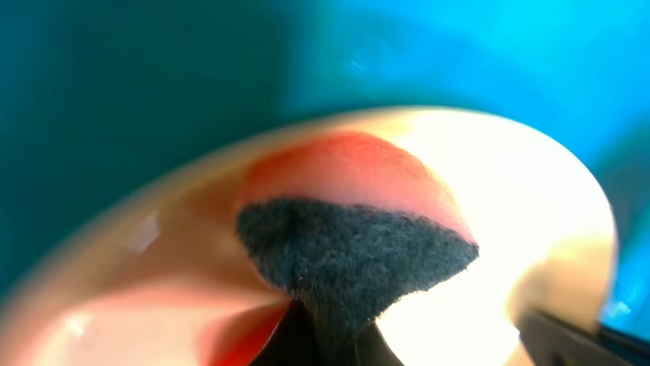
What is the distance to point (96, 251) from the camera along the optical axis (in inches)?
3.12

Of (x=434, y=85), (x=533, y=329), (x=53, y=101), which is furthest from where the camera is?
(x=533, y=329)

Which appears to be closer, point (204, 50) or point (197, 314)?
point (204, 50)

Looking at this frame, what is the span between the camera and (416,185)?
8.8cm

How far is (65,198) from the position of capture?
2.78 inches

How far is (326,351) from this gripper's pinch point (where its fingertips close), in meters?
0.028

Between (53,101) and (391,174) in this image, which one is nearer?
(53,101)

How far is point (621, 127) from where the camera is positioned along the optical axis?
4.44 inches

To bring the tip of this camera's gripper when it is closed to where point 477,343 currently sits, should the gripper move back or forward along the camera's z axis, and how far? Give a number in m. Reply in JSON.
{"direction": "forward", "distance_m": 0.036}

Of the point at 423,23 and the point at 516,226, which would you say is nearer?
the point at 423,23

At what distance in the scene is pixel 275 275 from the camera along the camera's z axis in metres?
0.079

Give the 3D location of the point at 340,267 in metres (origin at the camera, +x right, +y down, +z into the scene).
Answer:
(0.003, 0.019, 0.075)

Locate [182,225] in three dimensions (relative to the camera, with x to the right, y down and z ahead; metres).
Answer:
(-0.037, 0.011, 0.083)

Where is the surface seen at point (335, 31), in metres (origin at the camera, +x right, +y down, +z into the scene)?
(0.002, -0.033, 0.071)

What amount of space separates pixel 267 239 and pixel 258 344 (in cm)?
4.2

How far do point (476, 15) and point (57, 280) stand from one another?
12.0 centimetres

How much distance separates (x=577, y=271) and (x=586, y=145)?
1.82 inches

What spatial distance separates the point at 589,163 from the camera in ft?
0.380

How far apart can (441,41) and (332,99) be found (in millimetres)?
30

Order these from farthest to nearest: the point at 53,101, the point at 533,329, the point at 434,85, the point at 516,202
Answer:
the point at 533,329 > the point at 516,202 > the point at 434,85 > the point at 53,101

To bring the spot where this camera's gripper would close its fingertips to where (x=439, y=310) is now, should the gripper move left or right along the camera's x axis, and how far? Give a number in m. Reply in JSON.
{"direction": "right", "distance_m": 0.041}

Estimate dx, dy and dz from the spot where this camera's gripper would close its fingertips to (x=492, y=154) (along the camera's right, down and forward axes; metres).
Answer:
(0.049, -0.042, 0.001)

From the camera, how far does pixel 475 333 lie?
12.8 cm

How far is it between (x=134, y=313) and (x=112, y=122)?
0.053 meters

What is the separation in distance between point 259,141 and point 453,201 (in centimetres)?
5.7

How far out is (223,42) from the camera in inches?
2.61

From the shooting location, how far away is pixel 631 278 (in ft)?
0.538
